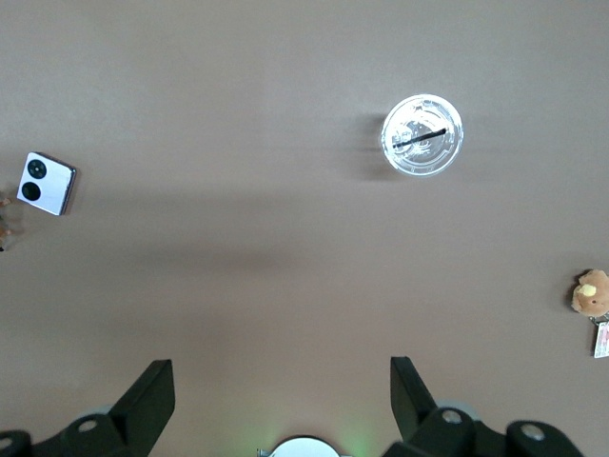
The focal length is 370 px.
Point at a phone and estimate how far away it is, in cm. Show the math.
Position in the image: (49, 184)
Opposite edges: (22, 174), (71, 192)
Apparent size = sqrt((71 - 22)**2 + (192 - 174)**2) = 52 px
Physical size ~ 8.1 cm
Depth = focal length * physical size / apparent size = 370 * 8.1 / 52 = 57.6 cm
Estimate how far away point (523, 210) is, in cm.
59.9
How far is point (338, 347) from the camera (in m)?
0.665
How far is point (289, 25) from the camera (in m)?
0.550
